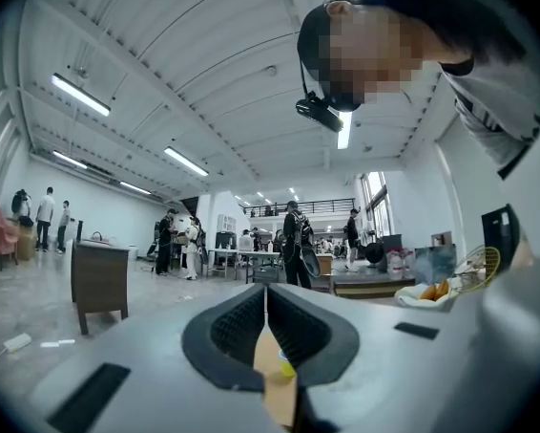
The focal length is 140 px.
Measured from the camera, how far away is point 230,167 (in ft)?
11.822

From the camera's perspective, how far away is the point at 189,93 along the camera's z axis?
4.881ft

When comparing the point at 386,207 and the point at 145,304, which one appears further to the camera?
the point at 386,207

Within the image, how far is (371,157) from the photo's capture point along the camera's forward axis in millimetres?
2868

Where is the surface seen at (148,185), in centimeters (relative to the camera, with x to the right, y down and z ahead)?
(-432.7, -106.9, 406.0)

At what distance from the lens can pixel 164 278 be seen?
273.6 centimetres

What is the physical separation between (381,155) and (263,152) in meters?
2.784

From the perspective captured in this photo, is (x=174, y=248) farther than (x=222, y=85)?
Yes

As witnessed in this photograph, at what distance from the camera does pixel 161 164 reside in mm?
3047

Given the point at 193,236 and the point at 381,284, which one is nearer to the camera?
the point at 381,284

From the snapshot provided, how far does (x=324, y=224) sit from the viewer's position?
6325mm

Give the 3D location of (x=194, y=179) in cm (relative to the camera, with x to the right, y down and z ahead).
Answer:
(-236.8, -116.1, 403.9)

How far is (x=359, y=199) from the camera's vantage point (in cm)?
534.5

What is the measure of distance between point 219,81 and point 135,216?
5403 millimetres

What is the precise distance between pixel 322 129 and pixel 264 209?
14.400 ft

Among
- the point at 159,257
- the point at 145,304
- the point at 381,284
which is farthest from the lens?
the point at 159,257

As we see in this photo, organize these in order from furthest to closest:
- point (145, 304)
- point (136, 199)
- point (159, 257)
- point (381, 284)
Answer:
1. point (136, 199)
2. point (159, 257)
3. point (381, 284)
4. point (145, 304)

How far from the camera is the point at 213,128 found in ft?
7.361

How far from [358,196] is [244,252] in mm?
4988

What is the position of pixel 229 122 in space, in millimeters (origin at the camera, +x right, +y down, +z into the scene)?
(-697, -1633, 2153)

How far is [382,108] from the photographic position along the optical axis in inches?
63.02

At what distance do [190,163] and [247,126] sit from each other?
152.7 centimetres

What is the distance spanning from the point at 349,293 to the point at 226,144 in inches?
144.83
